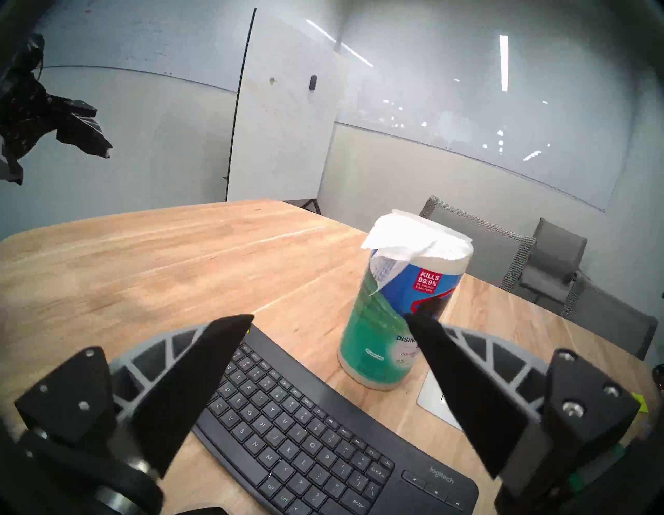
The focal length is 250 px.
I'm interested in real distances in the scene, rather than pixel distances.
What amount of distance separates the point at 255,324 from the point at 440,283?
0.270m

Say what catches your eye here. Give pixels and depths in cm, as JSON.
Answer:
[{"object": "wipe", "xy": [402, 241], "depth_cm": 23.4}]

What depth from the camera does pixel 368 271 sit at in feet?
0.963

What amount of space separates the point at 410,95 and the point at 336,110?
2.536 ft

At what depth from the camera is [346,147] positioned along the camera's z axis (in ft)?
8.959

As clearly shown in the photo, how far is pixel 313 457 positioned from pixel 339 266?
0.440 m

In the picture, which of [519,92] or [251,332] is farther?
[519,92]

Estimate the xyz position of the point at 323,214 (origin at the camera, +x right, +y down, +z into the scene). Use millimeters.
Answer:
(-57, -457, 3077)

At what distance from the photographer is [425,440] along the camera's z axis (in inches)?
10.40

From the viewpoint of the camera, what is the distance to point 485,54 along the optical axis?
1829 mm

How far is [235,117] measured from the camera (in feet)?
5.636

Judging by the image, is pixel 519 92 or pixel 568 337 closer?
pixel 568 337

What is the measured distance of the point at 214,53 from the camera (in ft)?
5.163

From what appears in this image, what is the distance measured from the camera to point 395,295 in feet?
0.865

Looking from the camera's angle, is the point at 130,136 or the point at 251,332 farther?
the point at 130,136

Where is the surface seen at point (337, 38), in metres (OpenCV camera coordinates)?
(0.092, -2.272, 2.419)

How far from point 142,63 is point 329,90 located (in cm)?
164.5

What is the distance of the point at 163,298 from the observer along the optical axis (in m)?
0.369
